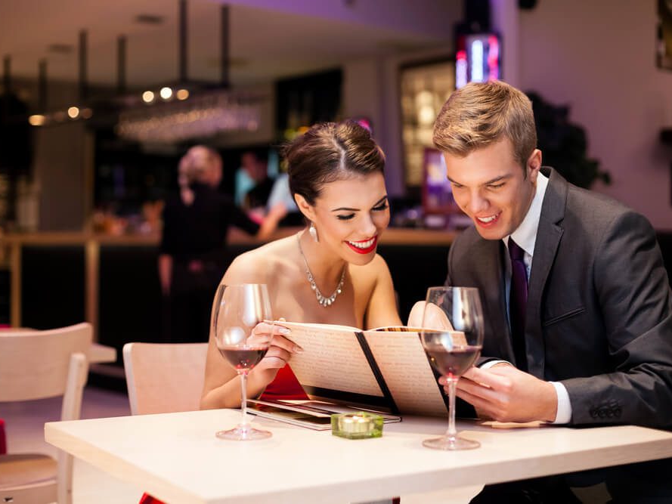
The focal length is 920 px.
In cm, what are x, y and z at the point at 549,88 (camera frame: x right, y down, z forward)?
(172, -132, 736)

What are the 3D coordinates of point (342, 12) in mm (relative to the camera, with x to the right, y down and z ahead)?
(52, -2064, 7906)

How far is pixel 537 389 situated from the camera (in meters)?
1.57

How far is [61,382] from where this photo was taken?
103 inches

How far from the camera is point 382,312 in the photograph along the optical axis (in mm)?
2489

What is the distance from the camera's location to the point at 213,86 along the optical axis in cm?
726

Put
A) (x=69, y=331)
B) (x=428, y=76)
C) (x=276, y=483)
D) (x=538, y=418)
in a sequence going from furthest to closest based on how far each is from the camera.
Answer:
1. (x=428, y=76)
2. (x=69, y=331)
3. (x=538, y=418)
4. (x=276, y=483)

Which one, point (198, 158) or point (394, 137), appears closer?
point (198, 158)

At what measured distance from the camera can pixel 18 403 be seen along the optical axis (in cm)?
684

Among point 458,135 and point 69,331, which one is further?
point 69,331

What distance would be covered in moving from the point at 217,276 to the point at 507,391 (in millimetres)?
4836

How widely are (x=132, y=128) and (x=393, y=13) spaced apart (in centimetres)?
303

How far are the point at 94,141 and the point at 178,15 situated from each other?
189 inches

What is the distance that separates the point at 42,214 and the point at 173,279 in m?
5.95

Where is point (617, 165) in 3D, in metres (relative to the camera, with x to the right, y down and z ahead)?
(2.33, -0.72, 7.56)

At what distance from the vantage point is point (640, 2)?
736 cm

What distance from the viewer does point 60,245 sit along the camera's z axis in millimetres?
8309

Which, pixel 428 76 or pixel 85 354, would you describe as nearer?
pixel 85 354

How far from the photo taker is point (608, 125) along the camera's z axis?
7506 mm

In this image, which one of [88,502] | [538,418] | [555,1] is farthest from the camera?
[555,1]

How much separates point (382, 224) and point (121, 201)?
11120 millimetres

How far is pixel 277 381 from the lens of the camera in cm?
221

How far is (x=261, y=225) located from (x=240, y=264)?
13.1ft
